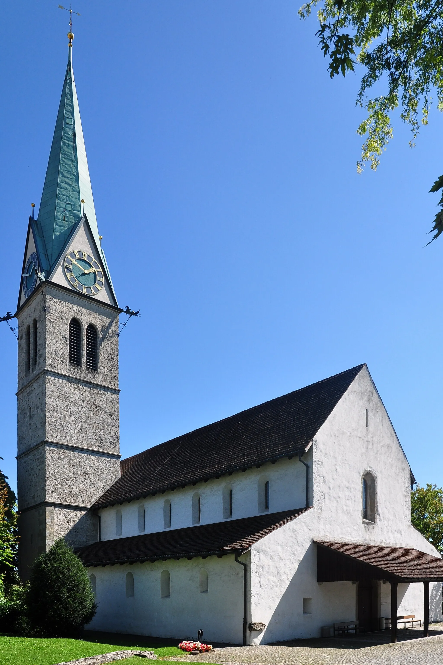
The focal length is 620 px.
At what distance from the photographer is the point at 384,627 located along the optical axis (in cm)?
2566

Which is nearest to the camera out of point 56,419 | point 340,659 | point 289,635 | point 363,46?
point 363,46

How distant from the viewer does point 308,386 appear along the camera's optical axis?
99.8ft

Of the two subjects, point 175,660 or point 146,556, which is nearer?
point 175,660

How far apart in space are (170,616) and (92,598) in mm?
3389

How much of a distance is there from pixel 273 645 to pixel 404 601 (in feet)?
29.7

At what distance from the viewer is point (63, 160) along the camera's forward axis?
4322cm

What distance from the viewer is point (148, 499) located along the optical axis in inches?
1286

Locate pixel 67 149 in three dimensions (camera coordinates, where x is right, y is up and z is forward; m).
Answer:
(-10.93, 13.02, 43.81)

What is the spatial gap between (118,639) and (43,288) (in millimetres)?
20609

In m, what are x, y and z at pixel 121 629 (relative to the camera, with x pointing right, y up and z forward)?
(-4.62, -13.73, 28.53)

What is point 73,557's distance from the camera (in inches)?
1035

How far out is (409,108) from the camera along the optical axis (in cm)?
1106

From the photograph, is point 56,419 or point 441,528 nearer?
point 56,419

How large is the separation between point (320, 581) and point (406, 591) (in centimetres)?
626

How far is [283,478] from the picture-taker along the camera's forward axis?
25.3 metres

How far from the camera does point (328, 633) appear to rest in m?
23.0

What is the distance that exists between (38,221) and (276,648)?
32041 millimetres

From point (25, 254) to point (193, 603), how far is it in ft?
89.5

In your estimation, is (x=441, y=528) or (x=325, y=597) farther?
(x=441, y=528)

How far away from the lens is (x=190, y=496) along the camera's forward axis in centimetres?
2972

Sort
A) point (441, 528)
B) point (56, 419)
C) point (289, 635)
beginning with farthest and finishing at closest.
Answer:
point (441, 528) → point (56, 419) → point (289, 635)

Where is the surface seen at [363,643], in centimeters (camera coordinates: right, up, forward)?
(475, -1039, 2064)
